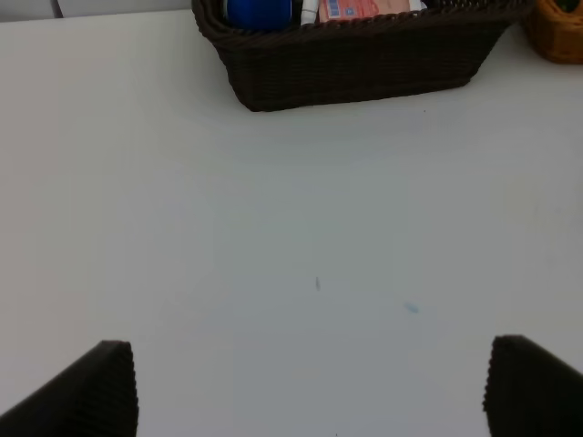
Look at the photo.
- nearest pick (pixel (273, 185), pixel (177, 386)): Pixel (177, 386)
- nearest pick (pixel (537, 70), pixel (431, 259)): Pixel (431, 259)
- depth to pixel (400, 259): 41.4 cm
- pixel (141, 185) depth from viewpoint: 45.9 cm
- lens-to-pixel (110, 239) distance: 42.3 cm
